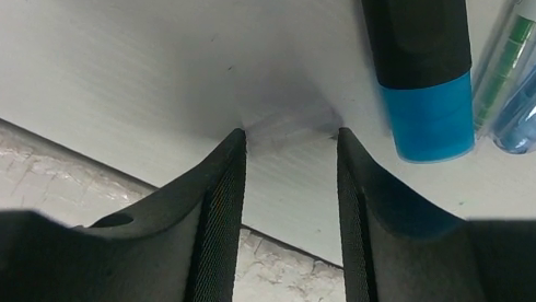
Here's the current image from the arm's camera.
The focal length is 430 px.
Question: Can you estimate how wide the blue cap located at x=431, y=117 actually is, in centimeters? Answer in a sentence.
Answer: My estimate is 2.5 cm.

